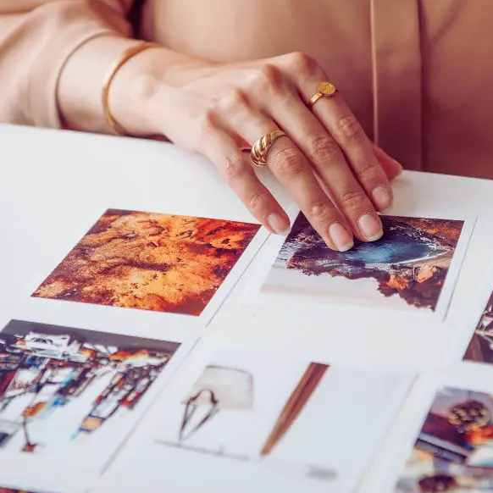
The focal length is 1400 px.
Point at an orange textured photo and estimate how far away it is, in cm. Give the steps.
Location: (150, 262)
Endpoints: (36, 289), (246, 246)
Apparent size = sqrt((246 - 36)^2 + (289 - 246)^2) = 214 px
Real size: about 10.5 cm
Distance = focal length * real size / apparent size = 1400 * 10.5 / 214 = 68.7 cm
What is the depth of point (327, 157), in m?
0.733
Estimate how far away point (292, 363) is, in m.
0.609
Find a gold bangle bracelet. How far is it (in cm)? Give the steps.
Location: (113, 74)
Endpoints: (106, 120), (135, 42)
Apparent size = sqrt((135 - 106)^2 + (120 - 42)^2) = 83 px
Real size: about 4.9 cm
Distance = focal length * real size / apparent size = 1400 * 4.9 / 83 = 82.7 cm
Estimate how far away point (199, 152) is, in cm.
76.3
